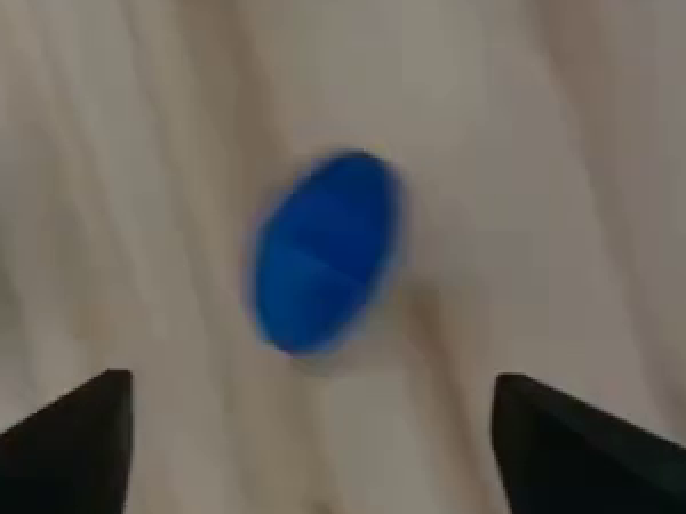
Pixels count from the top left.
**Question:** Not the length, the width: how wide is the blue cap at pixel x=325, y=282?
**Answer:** Something like 3.9 cm.

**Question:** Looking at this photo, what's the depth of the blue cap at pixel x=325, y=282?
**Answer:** It's roughly 21.9 cm from the lens.

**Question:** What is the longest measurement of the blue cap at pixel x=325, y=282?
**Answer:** I'd guess 6.5 cm.

